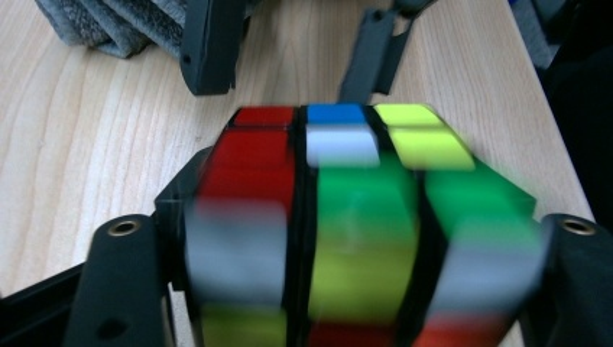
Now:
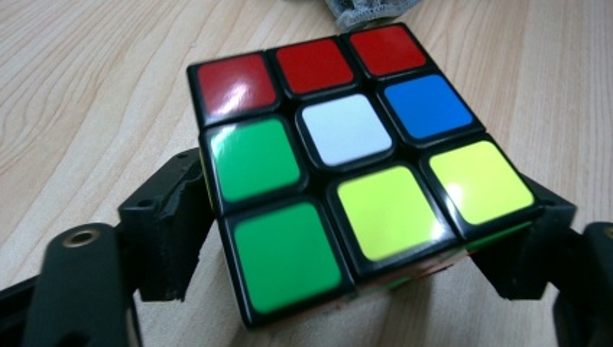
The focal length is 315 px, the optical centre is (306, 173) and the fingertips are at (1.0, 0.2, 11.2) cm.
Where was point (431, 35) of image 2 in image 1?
[278, 48]
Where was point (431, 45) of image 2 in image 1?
[279, 59]
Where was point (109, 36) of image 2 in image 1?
out of view
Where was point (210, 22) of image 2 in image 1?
[53, 111]
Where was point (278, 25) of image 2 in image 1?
[125, 90]
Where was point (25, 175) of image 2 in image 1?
out of view
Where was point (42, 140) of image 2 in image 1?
out of view
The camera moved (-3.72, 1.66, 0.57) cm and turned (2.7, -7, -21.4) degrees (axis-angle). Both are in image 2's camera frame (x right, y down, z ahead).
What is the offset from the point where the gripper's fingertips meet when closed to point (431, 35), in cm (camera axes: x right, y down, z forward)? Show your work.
Same point in image 1: (278, 48)
Lens distortion: small
Corrected for the turn = (278, 48) rotated by (-2.7, 7, 21.4) degrees = (360, 69)
Parallax in x = 360 − 431 = -71 px
Pixels from centre = 360 − 306 = 54 px
Depth = (focal length × move right − pixels from centre × move ahead) ÷ parallax = (315 × (-3.72) − 54 × 0.57) ÷ (-71) = (-1171.8 − 30.78) ÷ (-71) = -1202.58 ÷ (-71) = 16.9 cm
Right of the camera = (x − centre x) × depth ÷ focal length = (431 − 306) × 16.9 ÷ 315 = 6.7 cm
Down from the camera = (y − centre y) × depth ÷ focal length = (35 − 173) × 16.9 ÷ 315 = -7.4 cm
From the fingertips = (right, down, depth) − fingertips = (6.7, -7.4, 16.9) − (1.0, 0.2, 11.2) = (5.7, -7.6, 5.7) cm
Between the fingers? no
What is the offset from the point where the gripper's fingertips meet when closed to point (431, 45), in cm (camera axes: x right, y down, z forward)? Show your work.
Same point in image 1: (279, 59)
Lens distortion: small
Corrected for the turn = (279, 59) rotated by (-2.7, 7, 21.4) degrees = (357, 80)
Parallax in x = 357 − 431 = -74 px
Pixels from centre = 357 − 306 = 51 px
Depth = (focal length × move right − pixels from centre × move ahead) ÷ parallax = (315 × (-3.72) − 51 × 0.57) ÷ (-74) = (-1171.8 − 29.07) ÷ (-74) = -1200.87 ÷ (-74) = 16.2 cm
Right of the camera = (x − centre x) × depth ÷ focal length = (431 − 306) × 16.2 ÷ 315 = 6.4 cm
Down from the camera = (y − centre y) × depth ÷ focal length = (45 − 173) × 16.2 ÷ 315 = -6.6 cm
From the fingertips = (right, down, depth) − fingertips = (6.4, -6.6, 16.2) − (1.0, 0.2, 11.2) = (5.4, -6.8, 5.0) cm
Between the fingers? no
